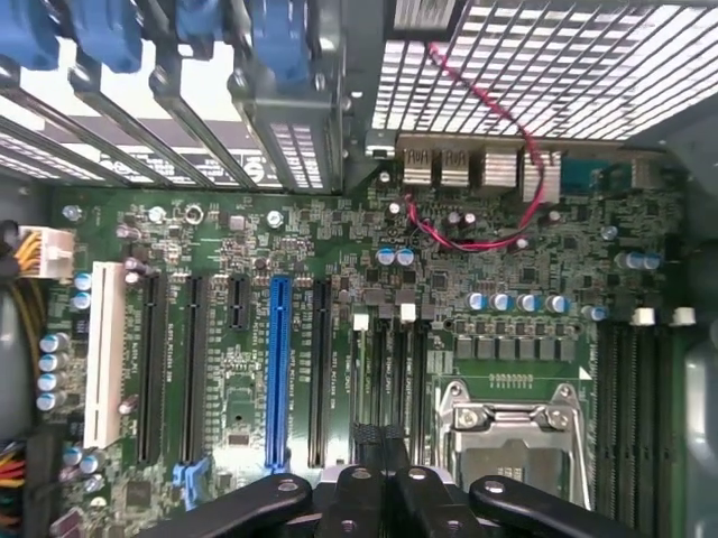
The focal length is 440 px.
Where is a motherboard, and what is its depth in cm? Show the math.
Location: (285, 324)
Edge pixels: (63, 354), (672, 341)
Size in pixels = √((672 − 63)² + (354 − 341)²) = 609 px
True size ≈ 30.5 cm
Depth = focal length × true size / size in pixels = 440 × 30.5 / 609 = 22.0 cm
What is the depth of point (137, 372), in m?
0.217
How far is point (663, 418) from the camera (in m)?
0.223
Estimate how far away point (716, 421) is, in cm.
21.3
